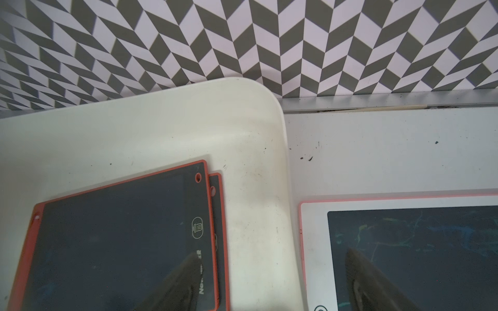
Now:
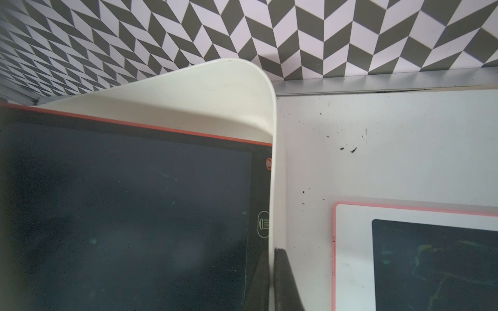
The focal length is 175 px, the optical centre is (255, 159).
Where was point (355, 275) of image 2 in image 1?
[318, 257]
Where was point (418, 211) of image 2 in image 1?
[358, 201]
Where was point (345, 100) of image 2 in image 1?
[301, 117]
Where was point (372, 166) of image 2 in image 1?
[325, 169]
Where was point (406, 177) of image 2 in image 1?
[348, 176]
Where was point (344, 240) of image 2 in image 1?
[309, 231]
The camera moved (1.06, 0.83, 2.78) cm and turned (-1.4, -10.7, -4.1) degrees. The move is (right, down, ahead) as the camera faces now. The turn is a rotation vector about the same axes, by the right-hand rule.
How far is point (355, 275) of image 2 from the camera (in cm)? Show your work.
Same point in image 1: (318, 257)
Lens distortion: small, but non-square pixels can throw off triangulation
Depth by eye ~ 13.8 cm
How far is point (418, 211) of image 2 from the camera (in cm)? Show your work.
Same point in image 1: (358, 201)
Lens distortion: small
Without the rotation = (358, 201) rotated by (1.4, 10.7, 4.1) degrees = (403, 212)
Disparity in x = 403 - 418 = -15 px
Pixels from centre = 403 - 255 = 148 px
Depth = (focal length * move right - pixels from centre * move ahead) / disparity = (175 * 1.06 - 148 * 2.78) / (-15) = (185.5 - 411.44) / (-15) = -225.94 / (-15) = 15.1 cm
